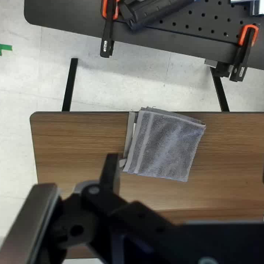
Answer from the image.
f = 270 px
the towel located at [167, 145] real width (cm) = 17
deeper object, the black table located at [67, 14] vs the towel located at [167, 145] = towel
range to the bench located at [228, 165] (cm) = 70
